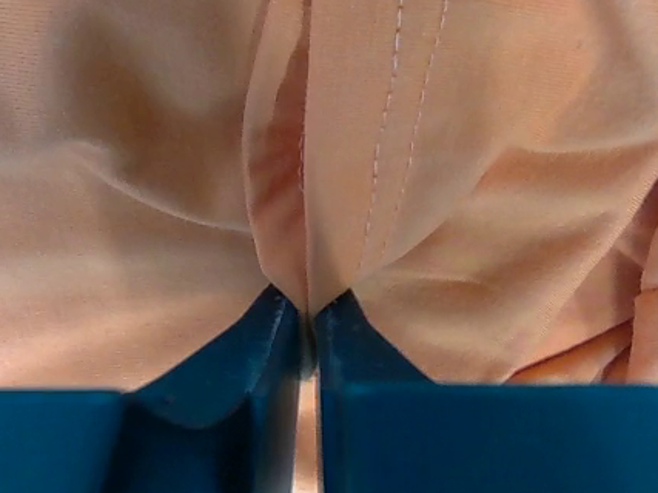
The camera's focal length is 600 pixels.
1. What's the as-the-crow-flies distance from the spot at pixel (410, 321) to the spot at pixel (601, 290)? Give it in centimetres. Leave out the unit.
4.9
2. I want to know how far the spot at pixel (43, 145) is from the camera. Give it in centimetres. Leave out the unit.
10.9
3. I need to know: is the spot at pixel (241, 482) nearer the camera than the spot at pixel (577, 91) is? Reply YES or NO.
YES
4. Estimate depth: the spot at pixel (94, 273). Give it in centimetres. Leave out the unit.
13.3
5. Quick one: depth of the spot at pixel (242, 291)? Give it in centimetres. Leave out the unit.
13.9
6. Please verify whether the lens is less than 30 cm from the spot at pixel (601, 290). Reply YES or NO.
YES
7. Estimate the real-world distance between the spot at pixel (94, 273) and the spot at pixel (241, 482). Give it in centimetres. Leave out the unit.
7.4
8. How much distance separates the camera from the spot at pixel (410, 321)? Give it in centimetres. Leave out the unit.
14.3
